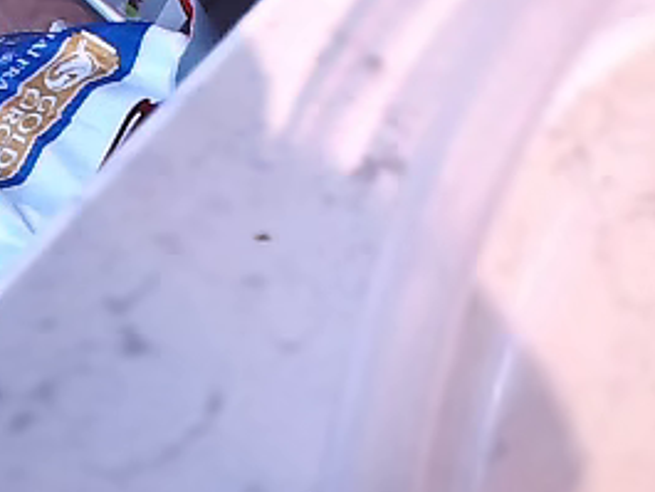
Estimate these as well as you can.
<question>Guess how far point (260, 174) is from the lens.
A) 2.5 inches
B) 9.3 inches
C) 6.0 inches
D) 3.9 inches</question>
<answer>C</answer>
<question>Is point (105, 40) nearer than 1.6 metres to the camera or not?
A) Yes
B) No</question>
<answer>A</answer>
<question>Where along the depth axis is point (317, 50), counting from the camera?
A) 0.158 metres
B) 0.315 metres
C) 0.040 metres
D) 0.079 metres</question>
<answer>A</answer>
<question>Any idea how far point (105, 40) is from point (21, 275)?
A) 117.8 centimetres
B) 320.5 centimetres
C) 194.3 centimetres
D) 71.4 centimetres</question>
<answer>D</answer>
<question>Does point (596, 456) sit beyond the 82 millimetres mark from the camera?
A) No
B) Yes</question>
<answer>B</answer>
